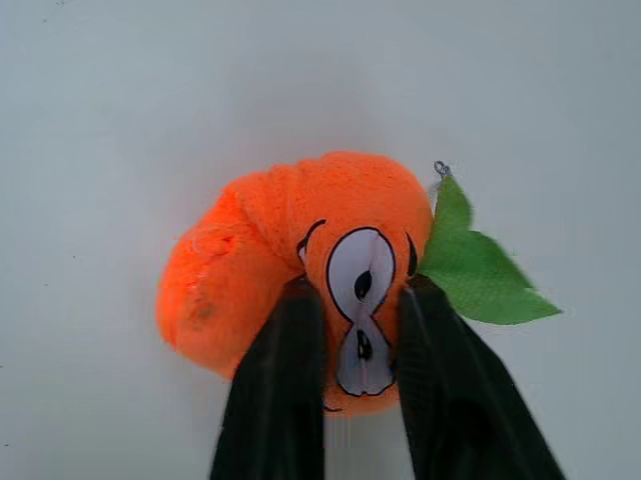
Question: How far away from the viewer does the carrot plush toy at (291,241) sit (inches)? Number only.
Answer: 3.7

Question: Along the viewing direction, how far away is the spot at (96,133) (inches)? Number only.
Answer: 5.1

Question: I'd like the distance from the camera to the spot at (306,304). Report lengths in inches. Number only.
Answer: 3.1

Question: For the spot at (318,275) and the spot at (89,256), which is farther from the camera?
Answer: spot at (89,256)

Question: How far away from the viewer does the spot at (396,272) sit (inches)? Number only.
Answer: 3.5

